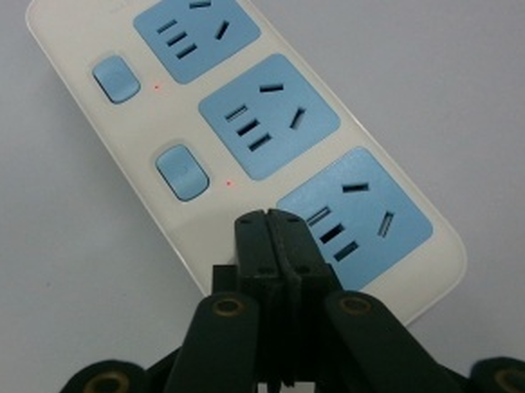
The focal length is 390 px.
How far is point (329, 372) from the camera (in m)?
0.071
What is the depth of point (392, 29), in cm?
16.7
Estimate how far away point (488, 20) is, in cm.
16.7
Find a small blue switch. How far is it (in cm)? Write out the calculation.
Position in the image: (184, 175)
Endpoints: (167, 150), (198, 195)
Apparent span = sqrt((198 - 167)^2 + (195 - 150)^2) = 55 px
Real span: about 1.8 cm
Distance = focal length * real span / apparent span = 390 * 1.8 / 55 = 12.8 cm
